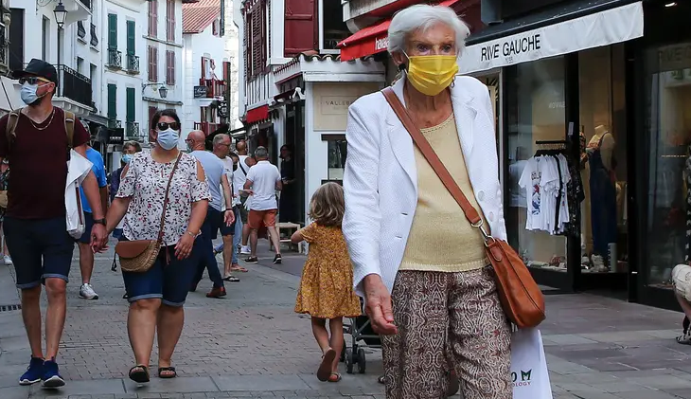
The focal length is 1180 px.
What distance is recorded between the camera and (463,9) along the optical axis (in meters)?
17.0

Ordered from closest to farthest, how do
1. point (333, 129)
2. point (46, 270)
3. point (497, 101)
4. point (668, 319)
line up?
point (46, 270)
point (668, 319)
point (497, 101)
point (333, 129)

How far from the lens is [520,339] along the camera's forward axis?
4075 mm

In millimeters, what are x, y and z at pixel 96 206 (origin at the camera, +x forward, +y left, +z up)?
(7854, 1649, -43)

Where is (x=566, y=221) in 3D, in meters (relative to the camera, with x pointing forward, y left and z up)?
(13.84, -2.60, -0.26)

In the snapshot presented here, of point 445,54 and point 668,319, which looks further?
point 668,319

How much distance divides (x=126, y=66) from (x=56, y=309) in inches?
2201

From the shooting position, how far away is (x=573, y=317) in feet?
38.0

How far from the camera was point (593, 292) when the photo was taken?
1404 centimetres

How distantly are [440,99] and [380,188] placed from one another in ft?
1.38

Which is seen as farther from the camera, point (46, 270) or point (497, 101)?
point (497, 101)

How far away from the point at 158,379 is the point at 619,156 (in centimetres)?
807

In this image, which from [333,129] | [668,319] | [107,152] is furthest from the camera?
[107,152]

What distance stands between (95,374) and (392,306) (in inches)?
182

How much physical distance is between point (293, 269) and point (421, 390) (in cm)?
1368

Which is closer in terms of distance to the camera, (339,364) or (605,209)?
(339,364)

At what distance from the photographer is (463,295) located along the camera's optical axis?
4.00m

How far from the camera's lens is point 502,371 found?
3921mm

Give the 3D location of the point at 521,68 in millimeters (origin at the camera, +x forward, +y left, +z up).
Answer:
(15802, -2369, 1762)

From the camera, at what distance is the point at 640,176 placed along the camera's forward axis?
1239 cm

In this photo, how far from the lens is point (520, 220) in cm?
1585

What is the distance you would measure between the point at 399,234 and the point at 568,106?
34.8 ft

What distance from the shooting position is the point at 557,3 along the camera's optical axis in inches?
558
